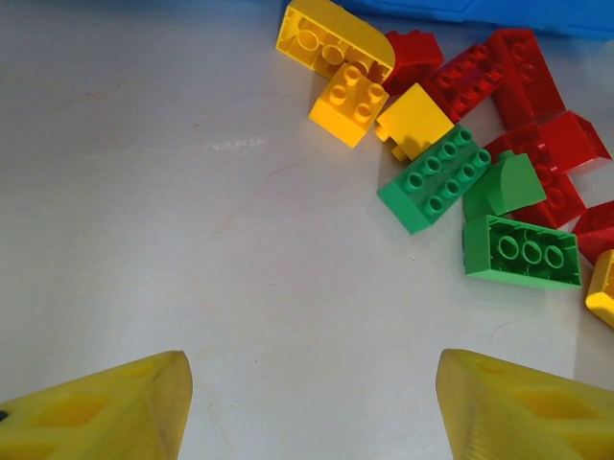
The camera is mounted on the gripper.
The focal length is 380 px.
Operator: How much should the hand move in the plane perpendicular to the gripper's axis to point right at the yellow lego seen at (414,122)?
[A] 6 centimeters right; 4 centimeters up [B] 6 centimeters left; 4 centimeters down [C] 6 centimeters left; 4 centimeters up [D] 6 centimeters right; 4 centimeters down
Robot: [A] 6 centimeters right; 4 centimeters up
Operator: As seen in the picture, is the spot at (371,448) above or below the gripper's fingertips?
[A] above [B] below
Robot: [B] below
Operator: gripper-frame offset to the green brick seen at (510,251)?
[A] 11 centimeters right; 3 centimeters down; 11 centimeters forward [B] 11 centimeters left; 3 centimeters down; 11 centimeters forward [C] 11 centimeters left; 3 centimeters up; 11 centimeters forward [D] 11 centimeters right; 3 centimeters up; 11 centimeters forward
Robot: [A] 11 centimeters right; 3 centimeters down; 11 centimeters forward
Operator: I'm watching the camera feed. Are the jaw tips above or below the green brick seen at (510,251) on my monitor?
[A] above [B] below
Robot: [B] below
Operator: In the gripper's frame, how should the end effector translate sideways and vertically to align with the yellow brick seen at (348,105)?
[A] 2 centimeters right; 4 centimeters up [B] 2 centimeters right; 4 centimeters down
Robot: [A] 2 centimeters right; 4 centimeters up
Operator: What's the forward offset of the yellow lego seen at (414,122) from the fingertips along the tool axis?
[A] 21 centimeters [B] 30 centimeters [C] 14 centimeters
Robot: [C] 14 centimeters
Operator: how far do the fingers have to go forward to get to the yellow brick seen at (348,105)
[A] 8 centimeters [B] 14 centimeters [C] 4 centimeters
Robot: [B] 14 centimeters
